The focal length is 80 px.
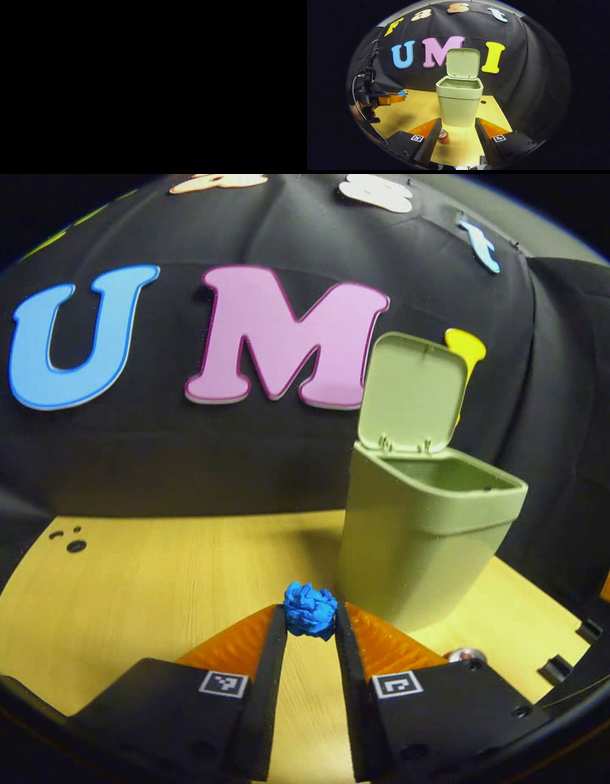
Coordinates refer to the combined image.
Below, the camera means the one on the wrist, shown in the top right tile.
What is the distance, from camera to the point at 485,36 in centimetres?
41.7

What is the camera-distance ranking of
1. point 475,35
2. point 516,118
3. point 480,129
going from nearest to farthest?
point 480,129 < point 475,35 < point 516,118

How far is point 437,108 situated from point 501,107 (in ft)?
2.322

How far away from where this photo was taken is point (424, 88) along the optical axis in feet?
2.475

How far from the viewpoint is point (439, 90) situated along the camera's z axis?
0.280 meters

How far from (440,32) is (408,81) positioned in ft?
2.102

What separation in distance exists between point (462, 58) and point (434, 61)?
0.923 ft

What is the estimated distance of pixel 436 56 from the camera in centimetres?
54.1

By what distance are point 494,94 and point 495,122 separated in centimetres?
37.9

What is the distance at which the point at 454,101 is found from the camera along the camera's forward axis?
289mm

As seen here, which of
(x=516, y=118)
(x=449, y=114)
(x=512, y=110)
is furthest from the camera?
(x=512, y=110)

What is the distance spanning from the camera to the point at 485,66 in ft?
1.809

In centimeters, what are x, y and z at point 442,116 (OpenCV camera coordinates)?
(-8.1, 16.4, 35.4)

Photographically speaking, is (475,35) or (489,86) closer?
(475,35)

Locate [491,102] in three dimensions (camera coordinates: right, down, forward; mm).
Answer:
(294, 155, 615)

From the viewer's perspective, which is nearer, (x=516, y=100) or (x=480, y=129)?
(x=480, y=129)

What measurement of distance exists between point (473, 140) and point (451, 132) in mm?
125

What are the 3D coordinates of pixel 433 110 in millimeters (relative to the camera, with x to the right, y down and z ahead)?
(-179, 185, 503)

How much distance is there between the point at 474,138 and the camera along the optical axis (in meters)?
0.290

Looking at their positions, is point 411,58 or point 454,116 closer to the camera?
point 454,116

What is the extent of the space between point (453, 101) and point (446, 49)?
448 millimetres

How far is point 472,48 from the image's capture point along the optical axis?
48.8cm

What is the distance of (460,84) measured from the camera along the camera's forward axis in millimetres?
483
